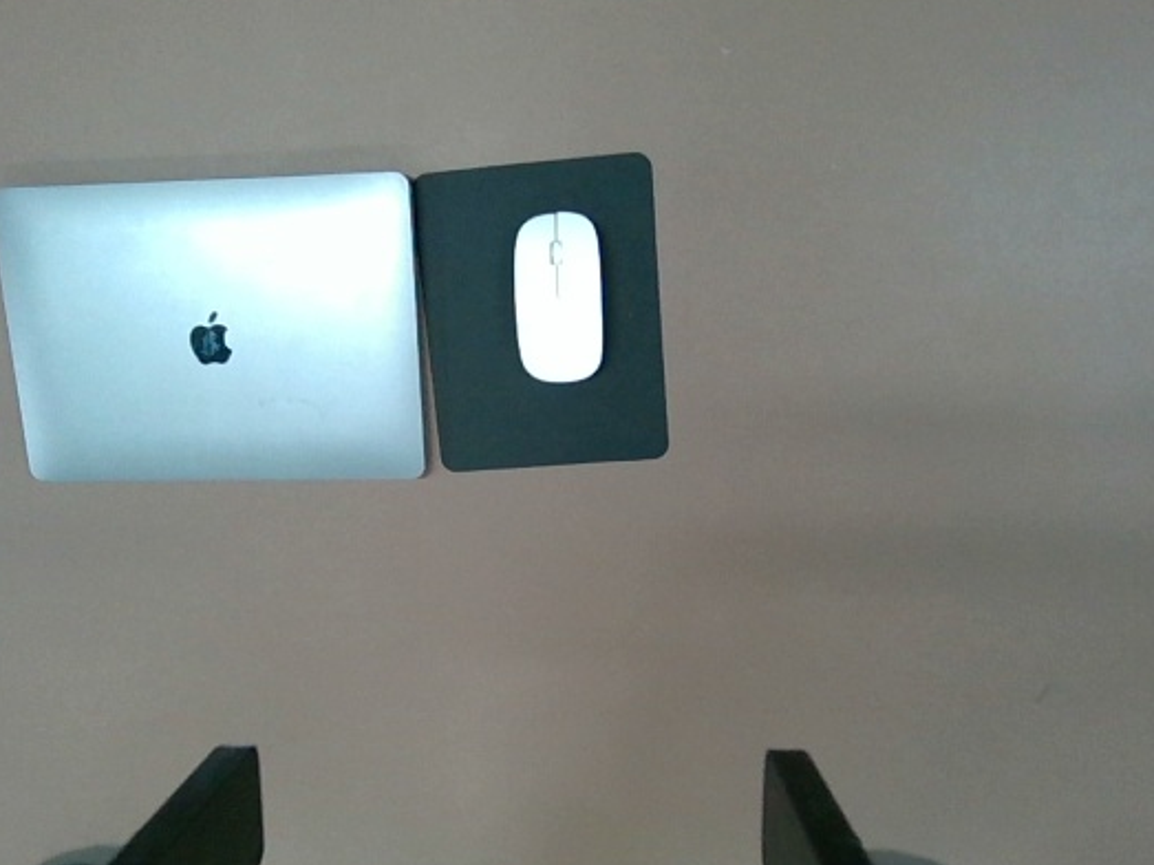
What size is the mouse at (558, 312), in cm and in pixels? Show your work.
True size ≈ 11.3 cm
Endpoints: (555, 213), (561, 382)
Apparent size = sqrt((561 - 555)^2 + (382 - 213)^2) = 169 px
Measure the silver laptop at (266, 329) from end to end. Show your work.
True size ≈ 30.1 cm
Endpoints: (12, 340), (418, 324)
Apparent size = sqrt((418 - 12)^2 + (340 - 324)^2) = 406 px
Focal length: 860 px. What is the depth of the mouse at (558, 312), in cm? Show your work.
Distance from the camera = focal length * true size / apparent size = 860 * 11.3 / 169 = 57.5 cm
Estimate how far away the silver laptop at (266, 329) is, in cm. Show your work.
Distance from the camera = focal length * true size / apparent size = 860 * 30.1 / 406 = 63.8 cm
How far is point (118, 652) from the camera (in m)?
0.665
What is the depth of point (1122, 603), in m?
0.606
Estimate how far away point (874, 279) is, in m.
0.574
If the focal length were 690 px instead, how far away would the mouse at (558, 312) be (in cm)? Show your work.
Distance from the camera = focal length * true size / apparent size = 690 * 11.3 / 169 = 46.1 cm
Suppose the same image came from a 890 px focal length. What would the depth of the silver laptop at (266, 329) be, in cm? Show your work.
Distance from the camera = focal length * true size / apparent size = 890 * 30.1 / 406 = 66.0 cm
